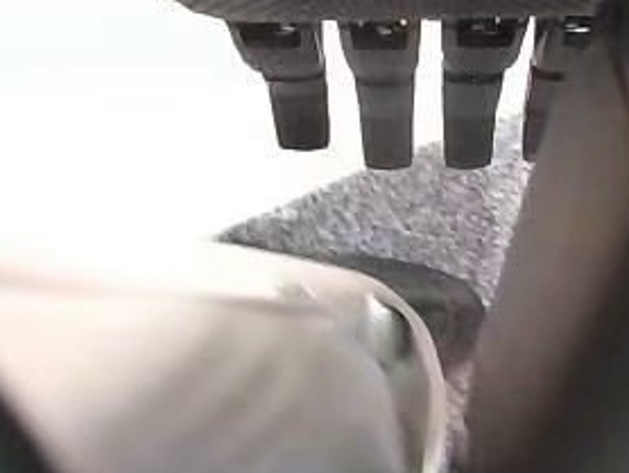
Point (118, 460) sits 113 mm from the camera.
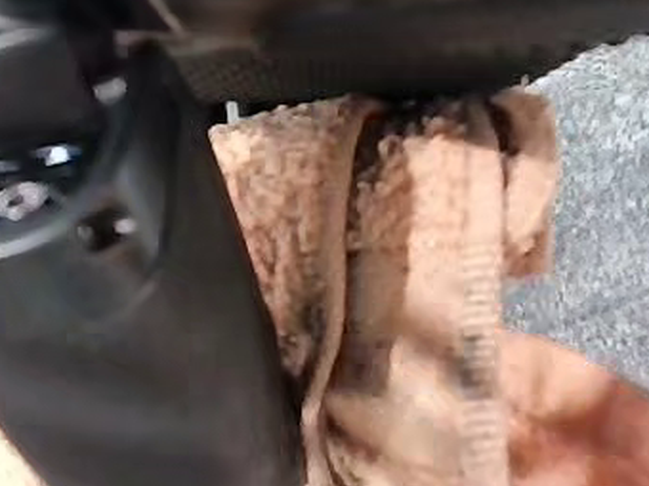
Point (207, 368) sits 66 mm from the camera.
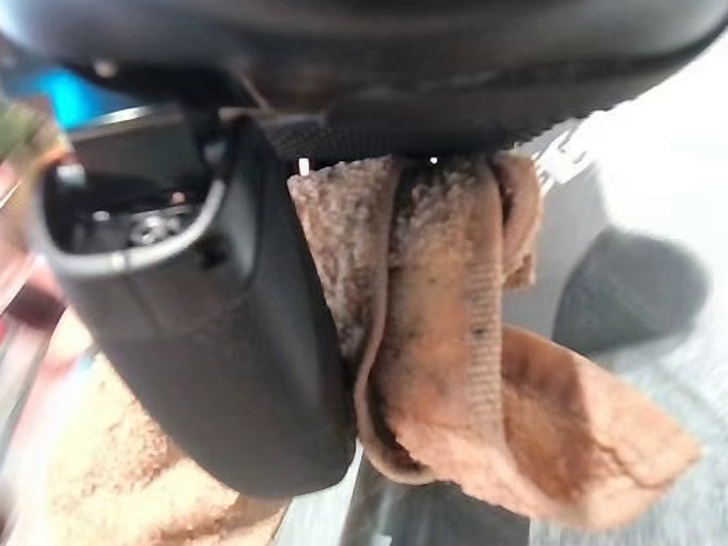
Point (611, 462) sits 76 mm from the camera.
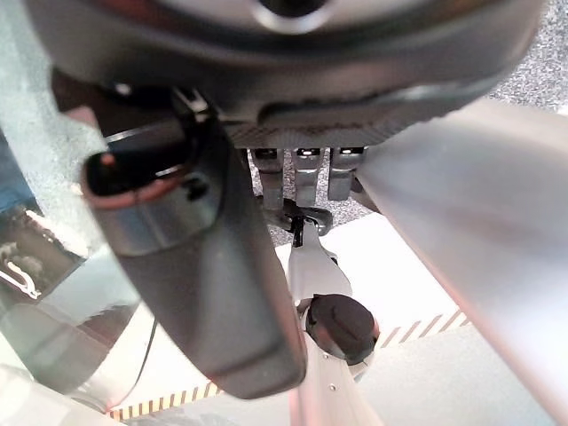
Point (371, 123) sits 65 mm from the camera.
